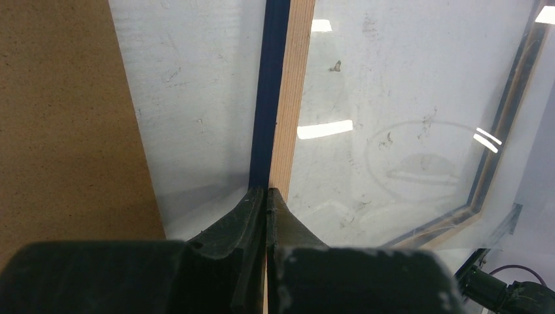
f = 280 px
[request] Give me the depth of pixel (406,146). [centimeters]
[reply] 26.7
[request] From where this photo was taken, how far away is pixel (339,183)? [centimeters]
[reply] 21.7
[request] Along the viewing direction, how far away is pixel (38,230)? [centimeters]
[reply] 10.3
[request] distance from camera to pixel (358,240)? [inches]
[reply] 10.3
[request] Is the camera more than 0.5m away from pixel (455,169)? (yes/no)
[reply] No.
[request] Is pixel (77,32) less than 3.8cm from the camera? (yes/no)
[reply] No.
